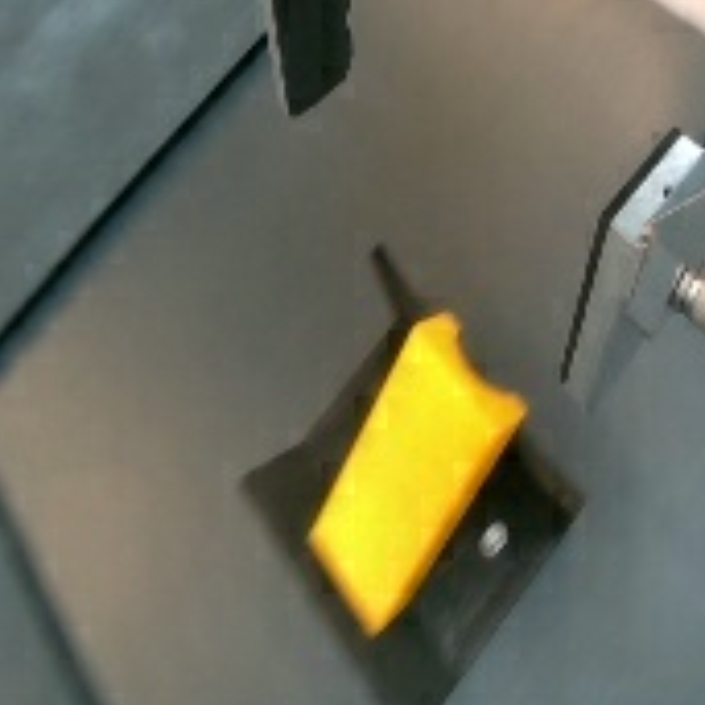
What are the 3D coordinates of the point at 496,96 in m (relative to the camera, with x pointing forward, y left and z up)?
(0.371, -0.085, 0.113)

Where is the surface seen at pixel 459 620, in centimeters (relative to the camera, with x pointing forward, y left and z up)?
(30.7, -5.2, -9.6)

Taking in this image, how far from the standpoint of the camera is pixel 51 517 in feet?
1.24

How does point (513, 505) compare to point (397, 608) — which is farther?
point (513, 505)

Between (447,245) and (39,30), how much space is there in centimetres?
24.9

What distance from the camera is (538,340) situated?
1.096ft

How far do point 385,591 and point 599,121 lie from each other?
0.23 m

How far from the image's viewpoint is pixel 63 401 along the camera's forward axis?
1.286 ft

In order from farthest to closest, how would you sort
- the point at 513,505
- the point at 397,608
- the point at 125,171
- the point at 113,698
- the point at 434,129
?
the point at 125,171 > the point at 434,129 > the point at 113,698 > the point at 513,505 > the point at 397,608

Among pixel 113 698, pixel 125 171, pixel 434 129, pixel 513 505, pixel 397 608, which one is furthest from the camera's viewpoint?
pixel 125 171

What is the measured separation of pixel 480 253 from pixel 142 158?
21.0 centimetres

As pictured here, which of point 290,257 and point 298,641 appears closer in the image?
point 298,641

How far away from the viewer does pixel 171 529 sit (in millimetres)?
359

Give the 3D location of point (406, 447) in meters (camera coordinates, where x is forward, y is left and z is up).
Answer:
(0.268, -0.023, -0.030)

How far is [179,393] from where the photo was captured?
14.81 inches

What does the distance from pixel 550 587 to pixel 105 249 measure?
0.30 metres

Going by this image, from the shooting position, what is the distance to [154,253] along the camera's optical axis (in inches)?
15.77

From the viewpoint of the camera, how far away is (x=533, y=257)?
1.129 ft

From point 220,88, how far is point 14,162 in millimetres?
123

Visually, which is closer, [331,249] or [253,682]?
[253,682]

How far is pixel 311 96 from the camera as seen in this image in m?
0.16

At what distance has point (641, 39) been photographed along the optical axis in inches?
14.07

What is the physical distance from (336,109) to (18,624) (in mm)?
276
